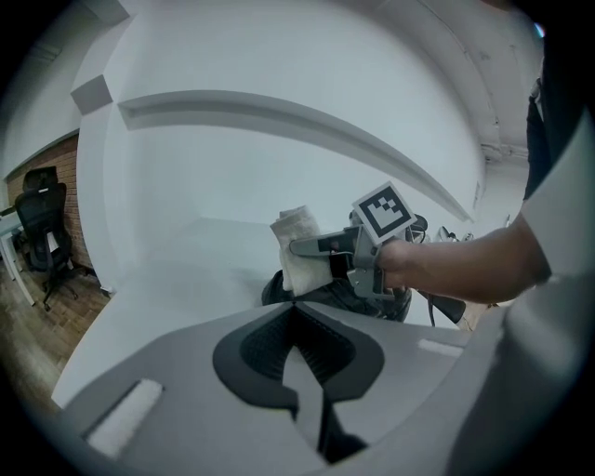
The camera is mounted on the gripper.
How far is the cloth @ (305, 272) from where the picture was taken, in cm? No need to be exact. The cloth @ (305, 272) sits about 25cm away.
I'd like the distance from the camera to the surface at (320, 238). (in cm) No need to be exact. 21cm.
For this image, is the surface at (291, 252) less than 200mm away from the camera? nope
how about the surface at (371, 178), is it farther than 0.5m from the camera yep
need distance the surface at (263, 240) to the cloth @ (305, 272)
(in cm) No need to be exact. It comes to 47cm.
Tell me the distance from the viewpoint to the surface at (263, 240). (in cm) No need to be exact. Somewhere near 68cm.
